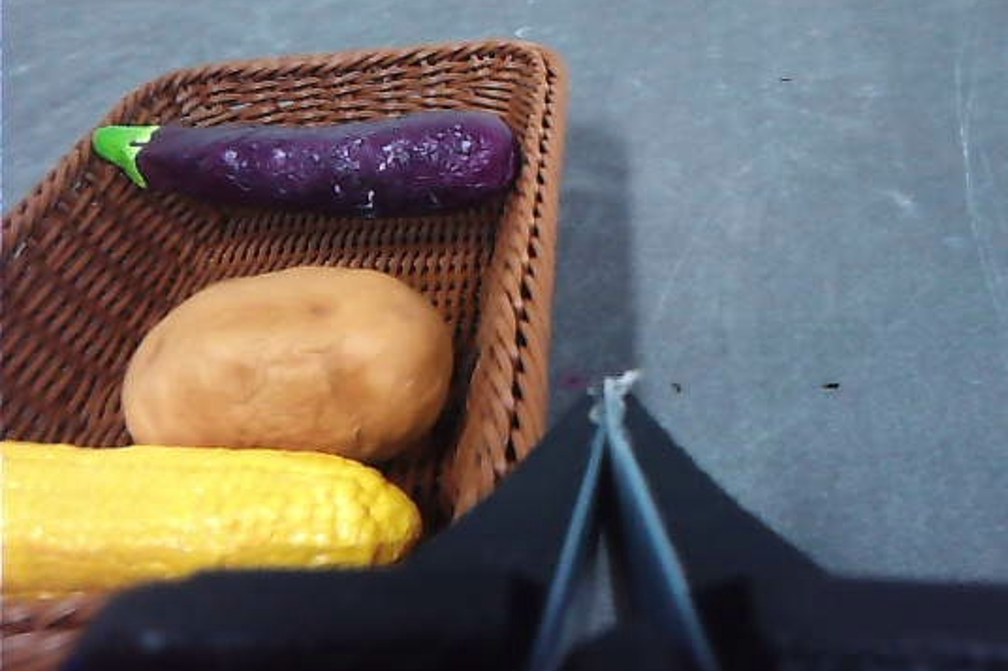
the tan potato at 320,359 width ... 0.05 meters
the eggplant at 427,162 len ... 0.15 meters
closer one (the brown wicker basket at 102,256, the tan potato at 320,359) ... the tan potato
the tan potato at 320,359 long side ... 0.09 meters
the eggplant at 427,162 grasp width ... 0.03 meters
